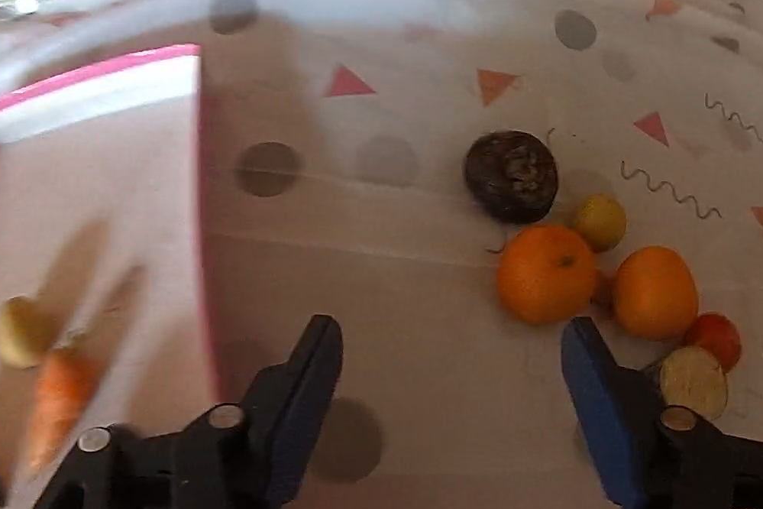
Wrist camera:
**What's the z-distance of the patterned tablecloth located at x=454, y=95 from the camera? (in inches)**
9.8 in

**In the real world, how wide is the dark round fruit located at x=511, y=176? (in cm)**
4.3 cm

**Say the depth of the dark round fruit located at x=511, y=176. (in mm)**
200 mm

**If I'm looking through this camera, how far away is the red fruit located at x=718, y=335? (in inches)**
6.8 in

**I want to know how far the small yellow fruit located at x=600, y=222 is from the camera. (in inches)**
7.9 in

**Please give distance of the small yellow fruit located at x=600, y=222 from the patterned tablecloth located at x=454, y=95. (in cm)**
10.4 cm

